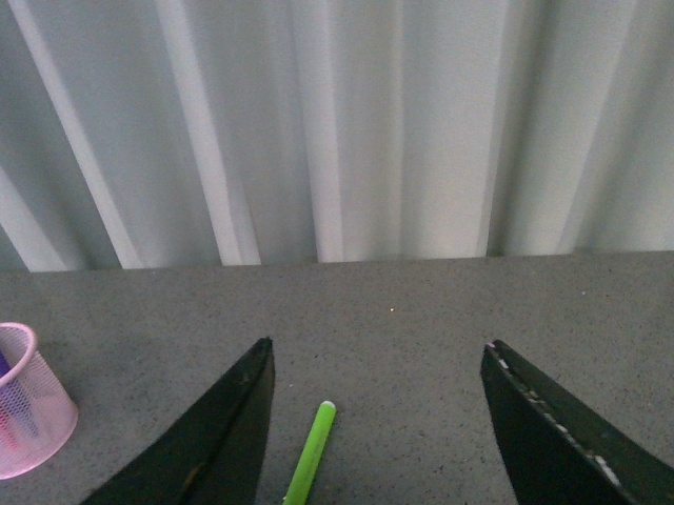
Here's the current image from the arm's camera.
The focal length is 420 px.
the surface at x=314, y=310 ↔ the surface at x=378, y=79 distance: 288 millimeters
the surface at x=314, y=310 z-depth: 513 millimeters
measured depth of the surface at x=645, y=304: 490 millimeters
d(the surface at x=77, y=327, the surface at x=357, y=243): 375 millimeters
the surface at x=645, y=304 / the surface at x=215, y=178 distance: 542 millimeters
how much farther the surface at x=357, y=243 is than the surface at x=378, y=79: 109 millimeters
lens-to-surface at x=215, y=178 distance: 528 millimeters
